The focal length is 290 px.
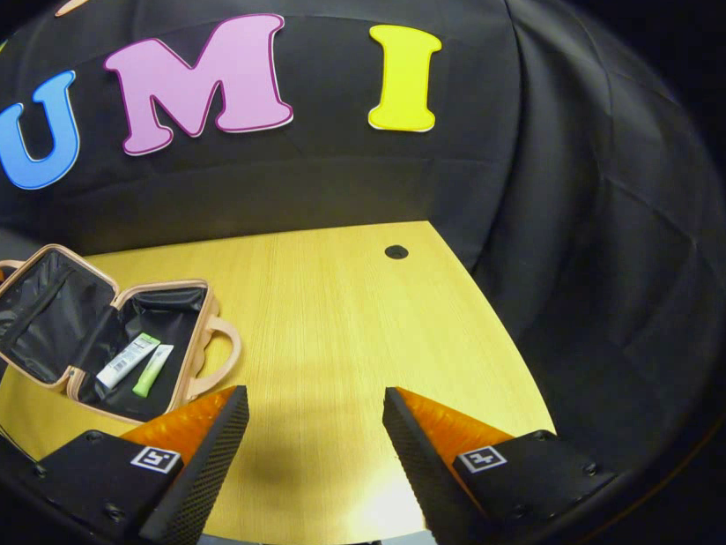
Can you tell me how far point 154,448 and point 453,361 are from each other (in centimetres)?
45.6

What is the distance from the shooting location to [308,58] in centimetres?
38.0

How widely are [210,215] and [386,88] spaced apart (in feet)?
1.728

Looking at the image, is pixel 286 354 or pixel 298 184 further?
pixel 298 184

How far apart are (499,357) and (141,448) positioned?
1.677ft

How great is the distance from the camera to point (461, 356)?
449 mm

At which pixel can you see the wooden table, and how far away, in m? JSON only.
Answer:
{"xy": [343, 326], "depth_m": 0.497}

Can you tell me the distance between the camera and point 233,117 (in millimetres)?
427

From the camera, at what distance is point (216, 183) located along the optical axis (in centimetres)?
53.7

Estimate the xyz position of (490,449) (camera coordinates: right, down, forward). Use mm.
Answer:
(49, 69, 74)

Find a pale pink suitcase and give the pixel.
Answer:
(188,322)

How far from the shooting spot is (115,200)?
46.5cm

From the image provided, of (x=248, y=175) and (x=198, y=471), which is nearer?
(x=198, y=471)

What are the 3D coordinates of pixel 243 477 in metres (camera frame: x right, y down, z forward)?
(-0.138, 0.312, 0.255)

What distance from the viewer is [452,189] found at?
28.48 inches

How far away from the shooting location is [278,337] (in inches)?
18.39

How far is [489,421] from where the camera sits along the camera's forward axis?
0.348m

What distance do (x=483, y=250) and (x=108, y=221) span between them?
1.145m

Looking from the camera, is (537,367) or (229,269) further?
(537,367)
